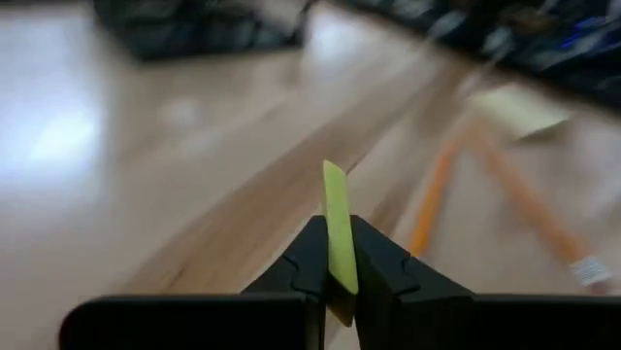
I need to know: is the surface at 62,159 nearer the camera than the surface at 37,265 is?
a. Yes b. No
b
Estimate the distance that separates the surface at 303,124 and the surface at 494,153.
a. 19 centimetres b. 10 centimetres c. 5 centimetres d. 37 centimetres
a
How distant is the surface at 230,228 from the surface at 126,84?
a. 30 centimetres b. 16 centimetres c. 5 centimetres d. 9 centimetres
b
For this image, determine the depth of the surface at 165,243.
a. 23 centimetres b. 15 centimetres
b
